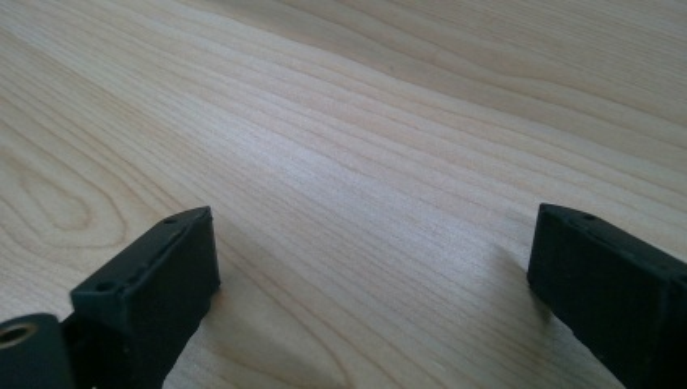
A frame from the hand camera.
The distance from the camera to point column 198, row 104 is 5.1 inches.
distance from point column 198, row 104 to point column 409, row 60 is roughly 3.2 inches
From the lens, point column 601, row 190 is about 4.4 inches away.
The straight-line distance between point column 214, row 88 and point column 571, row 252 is 4.9 inches.
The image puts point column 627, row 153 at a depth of 4.7 inches.
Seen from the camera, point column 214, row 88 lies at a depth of 5.2 inches.
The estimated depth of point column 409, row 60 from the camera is 5.5 inches.
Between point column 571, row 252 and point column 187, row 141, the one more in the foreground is point column 571, row 252.
